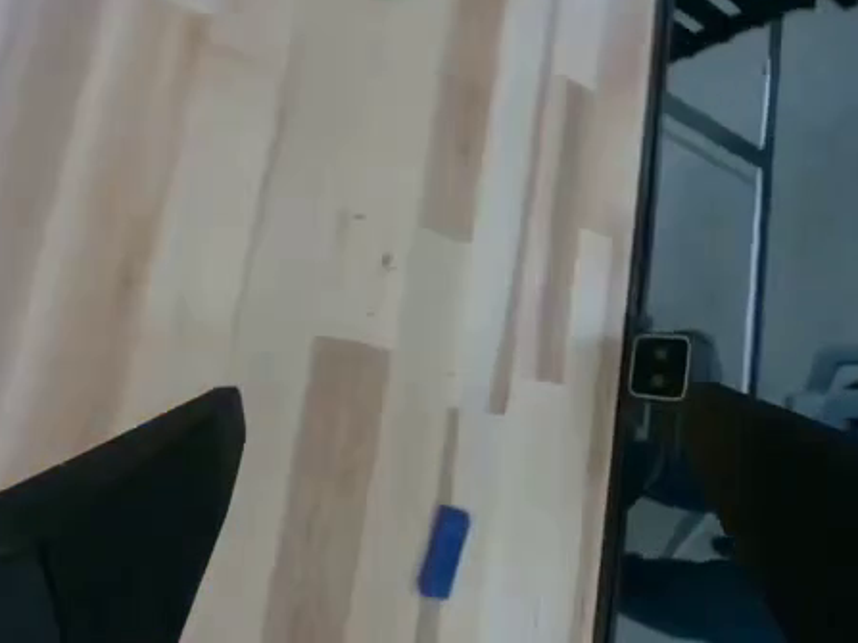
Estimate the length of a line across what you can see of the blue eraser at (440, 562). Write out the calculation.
Physical size ≈ 5.1 cm
Edges: (431, 598), (456, 507)
Size in pixels = √((456 - 431)² + (598 - 507)²) = 94 px
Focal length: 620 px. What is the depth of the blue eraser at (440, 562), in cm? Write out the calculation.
Distance = focal length × physical size / size in pixels = 620 × 5.1 / 94 = 33.6 cm
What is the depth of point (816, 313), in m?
2.15
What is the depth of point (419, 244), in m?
0.37
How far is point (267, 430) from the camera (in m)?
0.32
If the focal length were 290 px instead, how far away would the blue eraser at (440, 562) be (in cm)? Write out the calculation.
Distance = focal length × physical size / size in pixels = 290 × 5.1 / 94 = 15.7 cm
